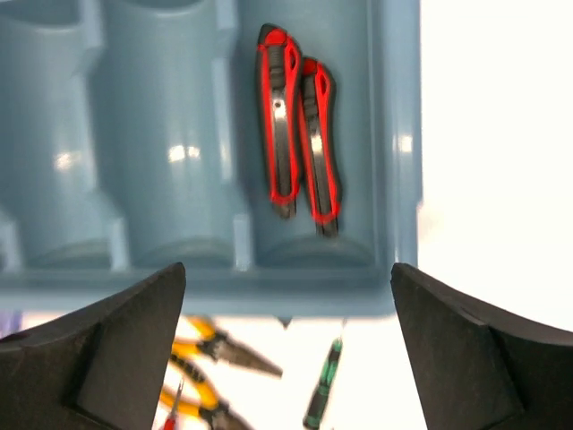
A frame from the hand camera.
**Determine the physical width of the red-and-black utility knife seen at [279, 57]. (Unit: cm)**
3.0

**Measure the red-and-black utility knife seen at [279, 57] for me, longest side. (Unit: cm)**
15.1

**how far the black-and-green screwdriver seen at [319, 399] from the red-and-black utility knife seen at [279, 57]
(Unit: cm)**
31.9

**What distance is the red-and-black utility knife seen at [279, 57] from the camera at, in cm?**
28.2

